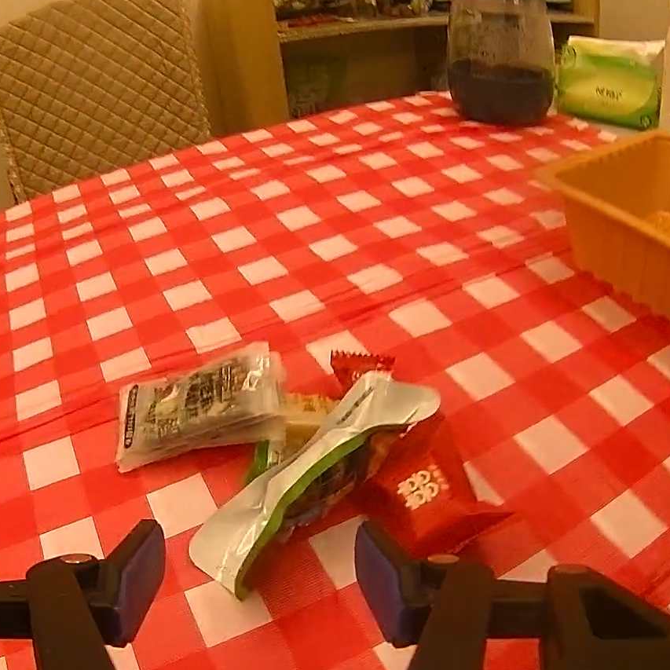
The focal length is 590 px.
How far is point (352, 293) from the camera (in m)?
0.361
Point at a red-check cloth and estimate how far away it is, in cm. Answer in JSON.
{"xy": [401, 228], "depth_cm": 41.7}
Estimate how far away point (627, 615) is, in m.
0.073
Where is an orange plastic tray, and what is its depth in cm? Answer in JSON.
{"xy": [646, 228], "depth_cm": 26.6}
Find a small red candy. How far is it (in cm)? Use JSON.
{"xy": [423, 497], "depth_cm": 21.4}
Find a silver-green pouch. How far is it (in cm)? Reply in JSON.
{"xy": [239, 529], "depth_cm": 21.2}
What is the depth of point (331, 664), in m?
0.196
